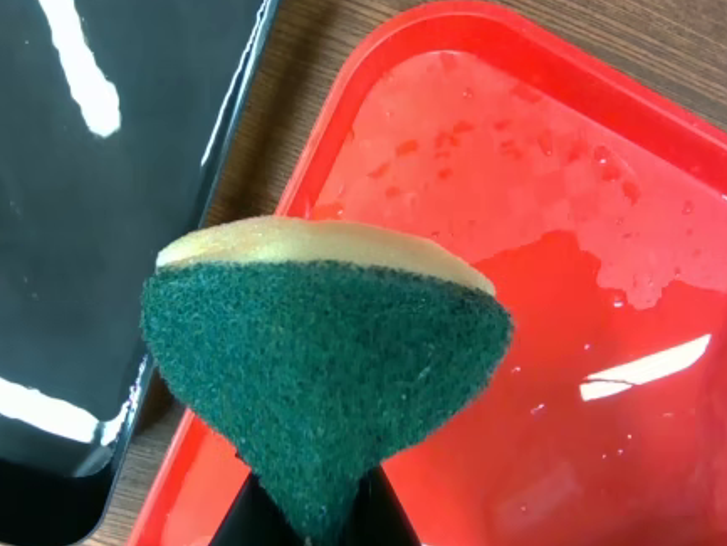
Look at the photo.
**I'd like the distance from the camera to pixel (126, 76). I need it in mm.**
~193 mm

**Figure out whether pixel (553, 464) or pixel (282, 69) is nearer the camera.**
pixel (282, 69)

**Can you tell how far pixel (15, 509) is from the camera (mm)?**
~204 mm

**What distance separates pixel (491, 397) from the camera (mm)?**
~246 mm

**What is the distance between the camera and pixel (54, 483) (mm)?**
~222 mm

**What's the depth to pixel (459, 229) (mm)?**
~225 mm

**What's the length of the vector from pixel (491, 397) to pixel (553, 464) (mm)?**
~49 mm

